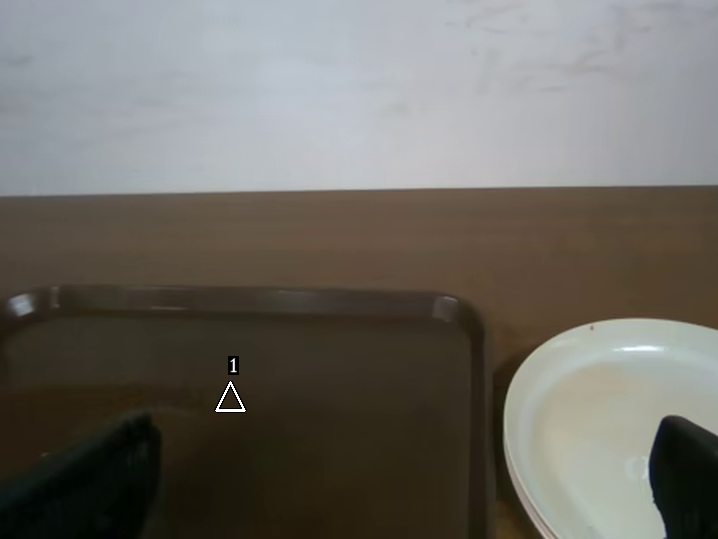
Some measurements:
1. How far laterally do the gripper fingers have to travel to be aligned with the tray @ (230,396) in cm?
11.5 centimeters to the left.
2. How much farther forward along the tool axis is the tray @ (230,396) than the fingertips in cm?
19.7 centimeters.
